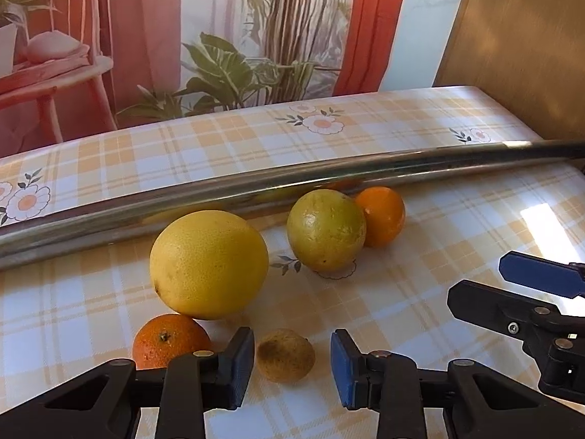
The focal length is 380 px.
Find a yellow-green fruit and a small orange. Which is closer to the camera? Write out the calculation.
Yellow-green fruit: at (327, 223), depth ≈ 20.5 cm
Small orange: at (383, 204), depth ≈ 23.4 cm
Depths: 20.5 < 23.4
Closer to the camera: yellow-green fruit
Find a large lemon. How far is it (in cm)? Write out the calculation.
Pixel: (208, 259)
Endpoints: (167, 305), (248, 224)
Size in the image = √((248 − 167)² + (305 − 224)²) = 115 px
Actual size ≈ 5.5 cm
Depth = focal length × actual size / size in the image = 380 × 5.5 / 115 = 18.2 cm
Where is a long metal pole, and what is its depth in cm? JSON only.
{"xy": [121, 218], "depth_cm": 21.0}
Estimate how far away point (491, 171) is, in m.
0.325
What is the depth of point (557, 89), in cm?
45.4
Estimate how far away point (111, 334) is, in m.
0.183
